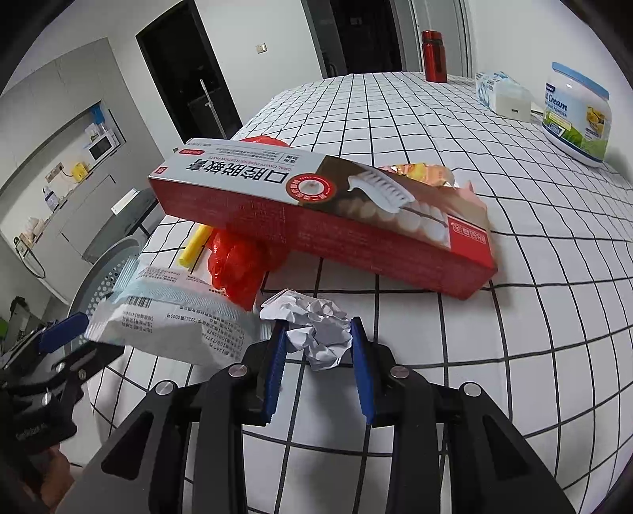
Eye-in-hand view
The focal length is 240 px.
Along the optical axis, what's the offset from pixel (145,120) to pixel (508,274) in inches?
-71.6 inches.
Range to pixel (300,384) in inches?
4.7 inches.
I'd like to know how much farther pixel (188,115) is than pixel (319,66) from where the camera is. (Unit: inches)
24.0 inches.
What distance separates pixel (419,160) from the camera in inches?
8.8 inches.
